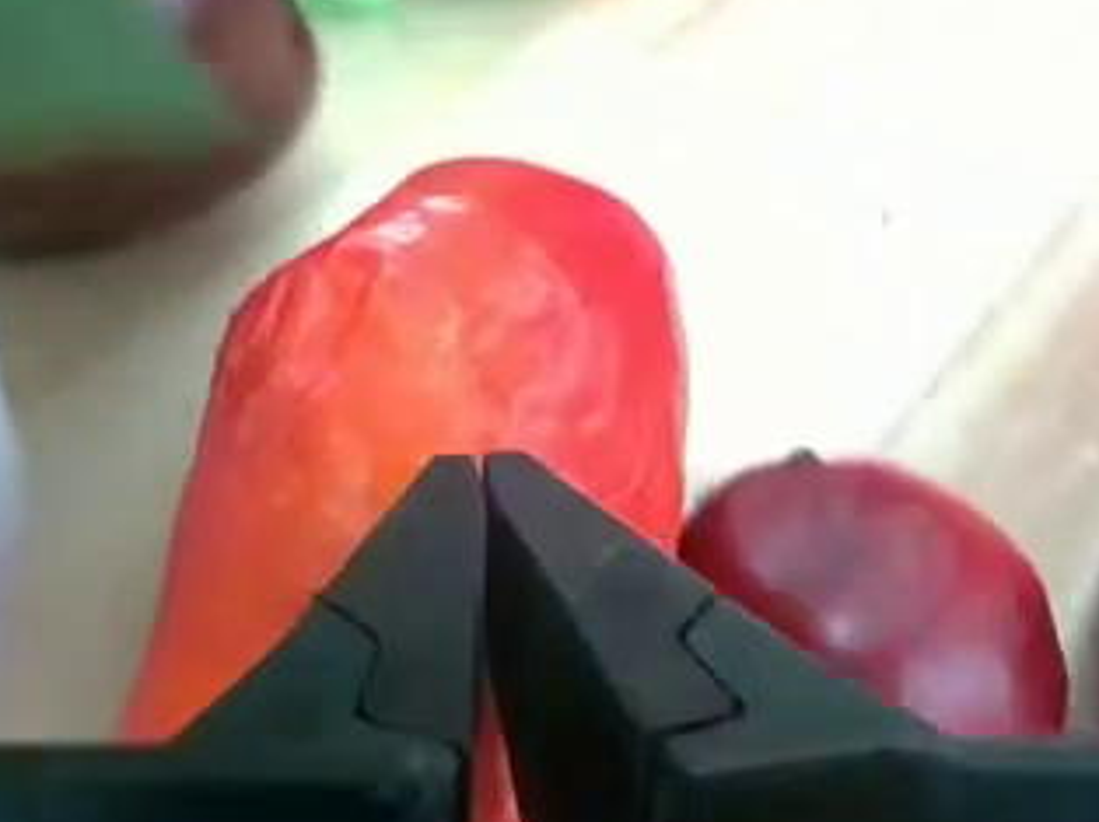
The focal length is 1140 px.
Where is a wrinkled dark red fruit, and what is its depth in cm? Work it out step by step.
Position in the image: (855, 557)
Endpoints: (724, 484), (1066, 683)
Span in the image = sqrt((1066 - 724)^2 + (683 - 484)^2) = 396 px
Real span ≈ 4.1 cm
Depth = focal length * real span / span in the image = 1140 * 4.1 / 396 = 11.8 cm
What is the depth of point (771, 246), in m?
0.195
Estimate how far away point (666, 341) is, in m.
0.136
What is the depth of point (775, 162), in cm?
20.5
